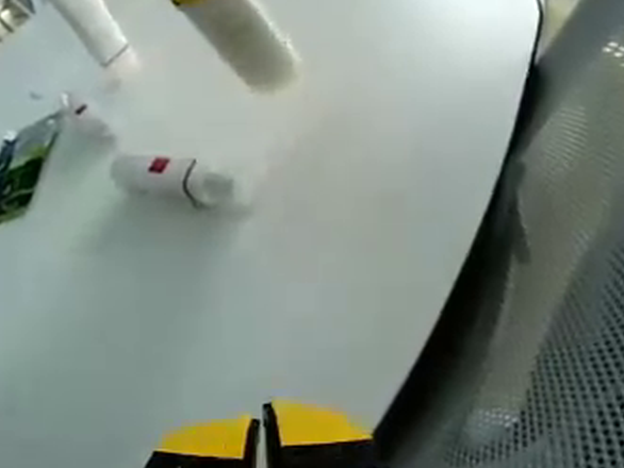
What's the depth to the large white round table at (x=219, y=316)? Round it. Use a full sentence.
From where the picture was taken, the large white round table at (x=219, y=316) is about 23 cm away.
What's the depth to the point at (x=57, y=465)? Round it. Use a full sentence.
From where the picture was taken, the point at (x=57, y=465) is about 20 cm away.
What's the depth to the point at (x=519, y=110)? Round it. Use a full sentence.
From where the picture was taken, the point at (x=519, y=110) is about 27 cm away.
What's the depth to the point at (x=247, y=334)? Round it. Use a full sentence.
From where the picture was taken, the point at (x=247, y=334) is about 22 cm away.
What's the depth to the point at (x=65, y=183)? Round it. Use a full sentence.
From where the picture was taken, the point at (x=65, y=183) is about 33 cm away.
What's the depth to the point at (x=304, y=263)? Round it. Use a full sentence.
From where the picture was taken, the point at (x=304, y=263) is about 24 cm away.
